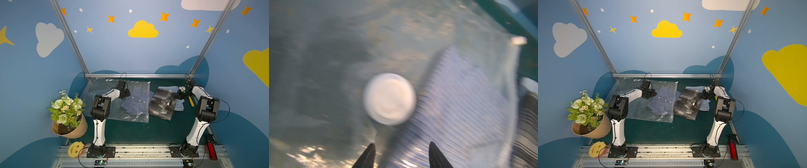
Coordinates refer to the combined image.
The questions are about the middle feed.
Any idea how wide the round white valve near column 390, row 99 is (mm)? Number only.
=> 65
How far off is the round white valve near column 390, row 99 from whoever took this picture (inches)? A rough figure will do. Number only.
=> 4
